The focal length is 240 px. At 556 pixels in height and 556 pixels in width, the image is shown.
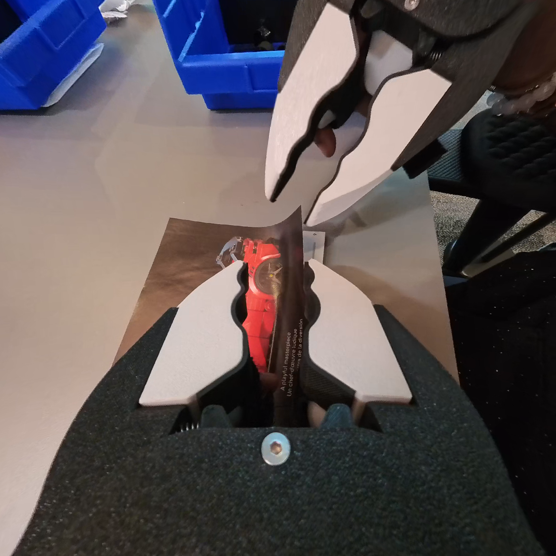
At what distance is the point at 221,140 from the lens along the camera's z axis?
0.246 meters

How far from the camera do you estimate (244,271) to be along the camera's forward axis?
0.119 m

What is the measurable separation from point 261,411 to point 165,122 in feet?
0.974

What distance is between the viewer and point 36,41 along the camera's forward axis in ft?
0.814

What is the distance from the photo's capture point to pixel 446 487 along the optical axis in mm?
44

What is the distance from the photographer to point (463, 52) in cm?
10.5

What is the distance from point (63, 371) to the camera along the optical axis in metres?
0.159

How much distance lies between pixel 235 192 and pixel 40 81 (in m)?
0.265

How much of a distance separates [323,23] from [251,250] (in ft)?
0.423

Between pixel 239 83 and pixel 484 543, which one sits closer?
pixel 484 543

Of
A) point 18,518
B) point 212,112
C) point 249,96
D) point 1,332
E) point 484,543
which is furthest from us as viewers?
point 212,112

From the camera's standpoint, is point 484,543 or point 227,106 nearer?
point 484,543

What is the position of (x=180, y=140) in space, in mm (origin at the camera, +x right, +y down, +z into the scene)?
(-101, -141, 250)

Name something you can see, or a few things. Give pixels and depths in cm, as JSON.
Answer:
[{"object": "grey table", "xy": [80, 177], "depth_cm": 23.6}, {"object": "white inner page", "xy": [315, 240], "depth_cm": 18.9}, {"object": "booklet", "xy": [187, 256], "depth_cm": 18.9}, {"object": "black chair", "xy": [505, 165], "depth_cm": 23.4}]

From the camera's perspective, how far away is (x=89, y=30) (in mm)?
311

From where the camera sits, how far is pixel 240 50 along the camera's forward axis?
30.8 centimetres

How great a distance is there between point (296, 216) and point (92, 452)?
0.586 feet

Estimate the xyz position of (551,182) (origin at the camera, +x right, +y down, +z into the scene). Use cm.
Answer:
(25.0, -8.7, 22.5)
